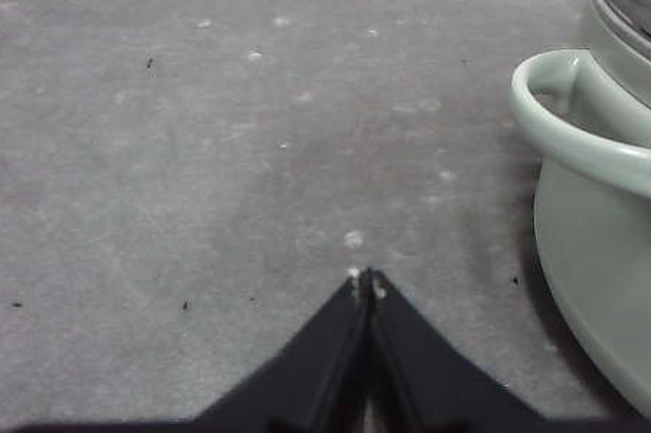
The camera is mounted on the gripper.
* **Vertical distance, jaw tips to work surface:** 12 cm
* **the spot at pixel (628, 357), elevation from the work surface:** 4 cm
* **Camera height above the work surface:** 21 cm
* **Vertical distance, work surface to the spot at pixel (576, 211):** 7 cm
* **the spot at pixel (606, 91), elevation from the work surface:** 12 cm
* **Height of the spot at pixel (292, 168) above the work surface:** 0 cm
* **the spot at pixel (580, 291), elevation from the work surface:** 4 cm
